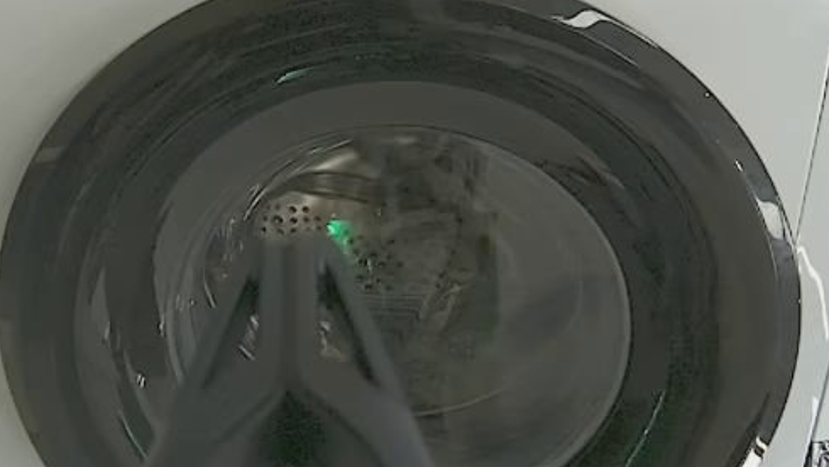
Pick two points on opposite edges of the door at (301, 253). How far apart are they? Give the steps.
Actual span: about 42.7 cm
Edges: (18, 188), (788, 367)
Span in the image = sqrt((788 - 18)^2 + (367 - 188)^2) = 791 px
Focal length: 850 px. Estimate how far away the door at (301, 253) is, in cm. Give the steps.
Depth = focal length * actual span / span in the image = 850 * 42.7 / 791 = 45.9 cm
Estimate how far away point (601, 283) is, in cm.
49.4
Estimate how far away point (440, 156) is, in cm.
47.8
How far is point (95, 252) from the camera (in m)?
0.472
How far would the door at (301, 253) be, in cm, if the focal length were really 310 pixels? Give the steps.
Depth = focal length * actual span / span in the image = 310 * 42.7 / 791 = 16.7 cm
